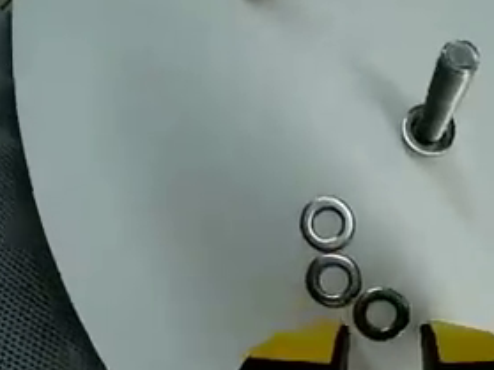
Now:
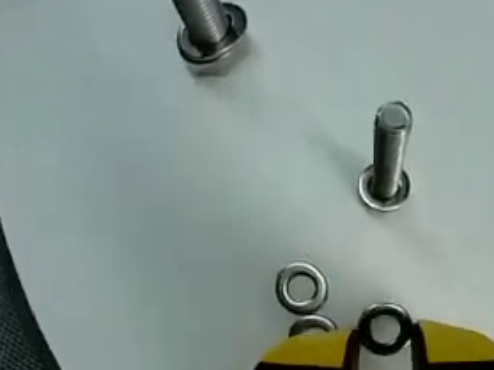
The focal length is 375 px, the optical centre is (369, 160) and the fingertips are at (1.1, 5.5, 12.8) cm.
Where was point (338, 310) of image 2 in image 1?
[362, 252]
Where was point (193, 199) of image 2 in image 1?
[226, 121]
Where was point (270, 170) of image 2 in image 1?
[310, 99]
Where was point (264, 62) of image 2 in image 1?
out of view
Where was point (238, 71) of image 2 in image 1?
out of view
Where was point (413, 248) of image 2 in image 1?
[449, 200]
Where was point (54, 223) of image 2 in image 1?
[76, 139]
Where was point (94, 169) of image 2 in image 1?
[125, 83]
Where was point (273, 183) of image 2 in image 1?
[312, 112]
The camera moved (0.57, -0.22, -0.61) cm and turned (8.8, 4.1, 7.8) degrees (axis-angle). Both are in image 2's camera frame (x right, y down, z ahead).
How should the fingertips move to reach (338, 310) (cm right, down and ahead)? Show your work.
Match in image 1: (362, 252)
Lens distortion: too large to triangulate
Depth by eye ≈ 12.8 cm
Right of the camera ≈ -1.1 cm
Down from the camera ≈ 5.4 cm
Offset = (right, down, depth) - fingertips = (-1.1, 5.4, 12.8) - (1.1, 5.5, 12.8) = (-2.2, -0.1, 0.0) cm
Between the fingers? maybe
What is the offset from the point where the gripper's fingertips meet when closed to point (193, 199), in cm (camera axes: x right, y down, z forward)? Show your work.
Match in image 1: (226, 121)
Lens distortion: too large to triangulate
Depth by eye ≈ 14.4 cm
Right of the camera ≈ -7.3 cm
Down from the camera ≈ 1.6 cm
Offset = (right, down, depth) - fingertips = (-7.3, 1.6, 14.4) - (1.1, 5.5, 12.8) = (-8.4, -3.9, 1.6) cm
Between the fingers? no
